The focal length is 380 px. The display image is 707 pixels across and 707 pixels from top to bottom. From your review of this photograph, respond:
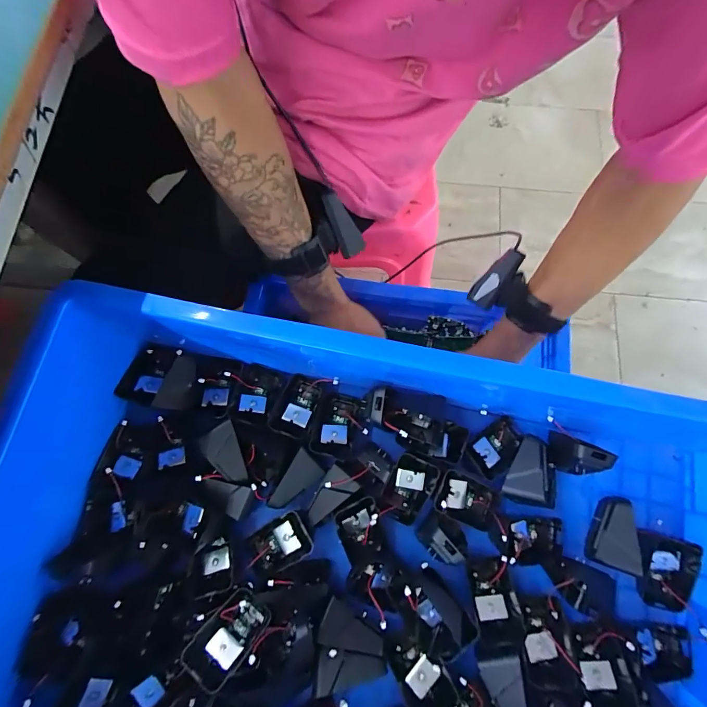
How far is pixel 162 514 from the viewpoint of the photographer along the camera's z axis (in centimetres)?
37.1

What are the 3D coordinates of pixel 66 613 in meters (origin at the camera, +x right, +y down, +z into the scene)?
(-0.272, 0.246, 0.362)

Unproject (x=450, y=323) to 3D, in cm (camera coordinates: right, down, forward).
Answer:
(13.1, -4.0, 51.4)

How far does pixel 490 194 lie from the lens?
1.063 m

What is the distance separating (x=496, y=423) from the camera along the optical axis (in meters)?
0.405

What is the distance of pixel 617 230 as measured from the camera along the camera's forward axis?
1.042 ft

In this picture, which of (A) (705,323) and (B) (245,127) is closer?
(B) (245,127)

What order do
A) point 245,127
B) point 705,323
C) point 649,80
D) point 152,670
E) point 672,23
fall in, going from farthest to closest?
1. point 705,323
2. point 152,670
3. point 245,127
4. point 649,80
5. point 672,23

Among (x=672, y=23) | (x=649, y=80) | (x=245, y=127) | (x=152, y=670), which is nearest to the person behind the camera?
(x=672, y=23)

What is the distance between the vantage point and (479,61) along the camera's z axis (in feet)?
0.950

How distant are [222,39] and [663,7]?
0.254 meters

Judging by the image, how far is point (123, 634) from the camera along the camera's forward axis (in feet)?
1.175

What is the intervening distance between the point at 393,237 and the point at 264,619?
0.458 meters

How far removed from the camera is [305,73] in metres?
0.319

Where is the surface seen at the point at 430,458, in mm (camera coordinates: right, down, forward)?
(77, 104, 379)

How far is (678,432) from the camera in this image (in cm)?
40.3

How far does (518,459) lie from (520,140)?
1054 millimetres

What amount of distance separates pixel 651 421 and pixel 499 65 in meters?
0.389

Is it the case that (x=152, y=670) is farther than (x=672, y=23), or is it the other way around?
(x=152, y=670)

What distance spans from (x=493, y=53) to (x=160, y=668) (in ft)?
1.891

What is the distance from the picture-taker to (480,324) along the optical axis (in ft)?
1.717

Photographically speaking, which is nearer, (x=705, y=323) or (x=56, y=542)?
(x=56, y=542)

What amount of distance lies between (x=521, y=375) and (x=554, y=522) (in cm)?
15.2
